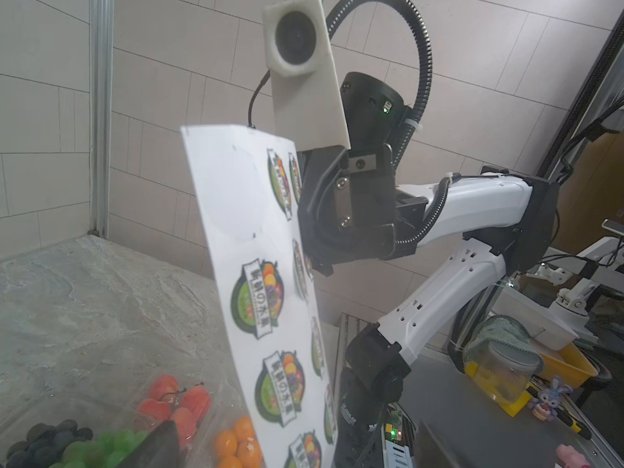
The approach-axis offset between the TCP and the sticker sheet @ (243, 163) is 3 centimeters.
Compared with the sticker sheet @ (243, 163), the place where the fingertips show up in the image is lower.
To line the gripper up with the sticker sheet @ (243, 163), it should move 2 centimeters left and 7 centimeters up.
